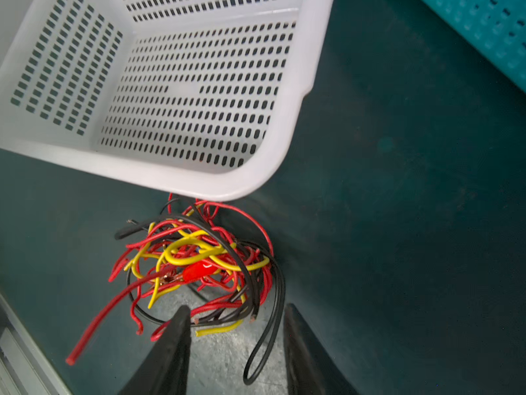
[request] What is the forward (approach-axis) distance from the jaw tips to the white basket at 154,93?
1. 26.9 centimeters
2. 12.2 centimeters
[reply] 1
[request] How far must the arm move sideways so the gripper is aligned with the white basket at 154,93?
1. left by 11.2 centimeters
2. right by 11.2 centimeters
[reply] 1
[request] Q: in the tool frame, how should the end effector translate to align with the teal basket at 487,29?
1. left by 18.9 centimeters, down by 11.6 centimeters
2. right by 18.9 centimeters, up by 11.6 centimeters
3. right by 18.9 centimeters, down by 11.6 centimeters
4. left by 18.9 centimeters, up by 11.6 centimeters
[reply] 2
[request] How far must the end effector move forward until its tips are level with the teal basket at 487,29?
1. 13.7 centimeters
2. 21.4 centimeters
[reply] 1
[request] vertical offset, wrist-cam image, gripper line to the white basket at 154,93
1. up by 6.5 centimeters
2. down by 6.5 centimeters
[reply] 1
